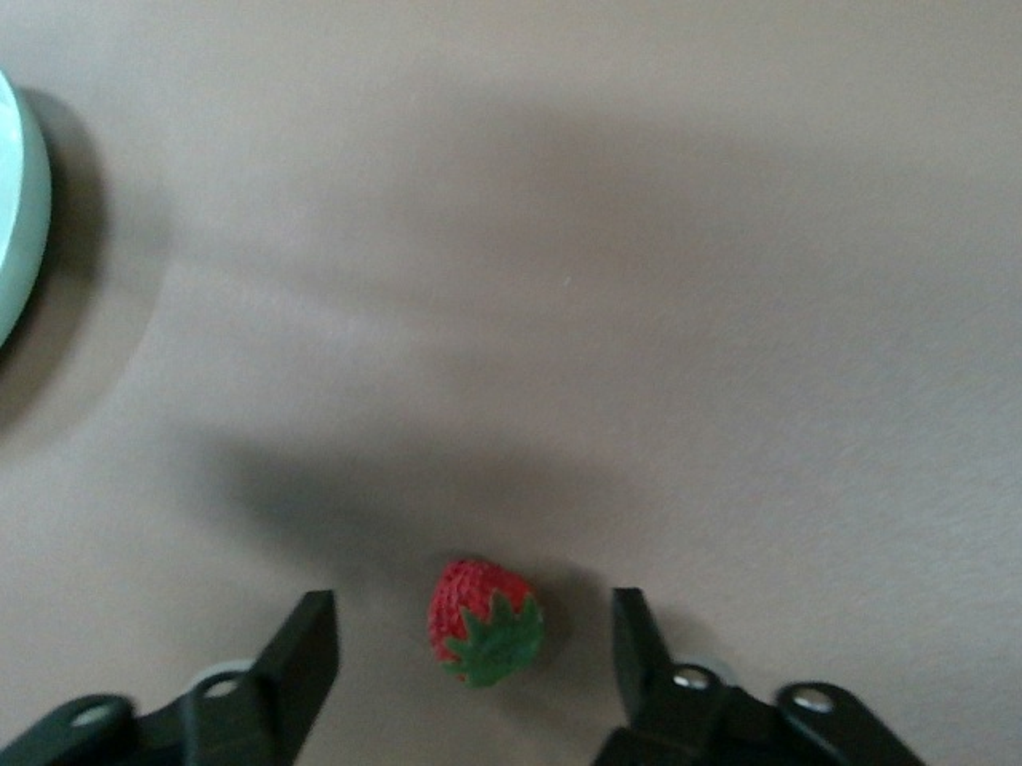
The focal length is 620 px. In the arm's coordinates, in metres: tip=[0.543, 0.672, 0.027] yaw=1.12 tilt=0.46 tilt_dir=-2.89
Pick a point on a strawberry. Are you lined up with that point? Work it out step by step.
Strawberry: pixel (484, 610)
Where the gripper would land: (478, 608)
Offset right in the image: about 0.001 m
Offset up in the image: about 0.000 m
Image right, in the arm's axes = (cos(yaw), sin(yaw)) = (cos(1.12), sin(1.12)) = (0.436, 0.900)
Image up, in the arm's axes = (-sin(yaw), cos(yaw)) = (-0.900, 0.436)
Move = offset right * image right + offset up * image up = 0.001 * (0.436, 0.900) + 0.000 * (-0.900, 0.436) = (0.000, 0.001) m
New position = tip + move = (0.543, 0.672) + (0.000, 0.001) = (0.543, 0.673) m
Distance to move = sqrt(0.000^2 + 0.001^2) = 0.001 m
Lined up (within 0.02 m)? 0.001 < 0.02, so yes
